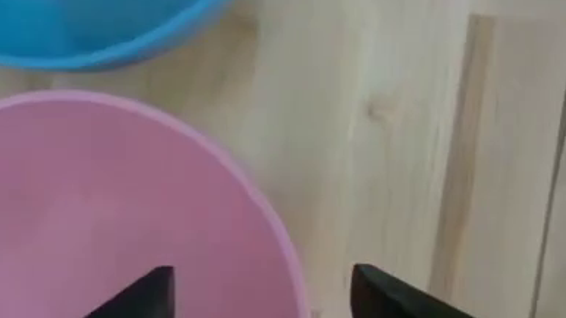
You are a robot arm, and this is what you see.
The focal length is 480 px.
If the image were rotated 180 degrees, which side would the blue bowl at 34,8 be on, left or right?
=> right
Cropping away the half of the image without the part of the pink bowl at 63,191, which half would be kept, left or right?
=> left
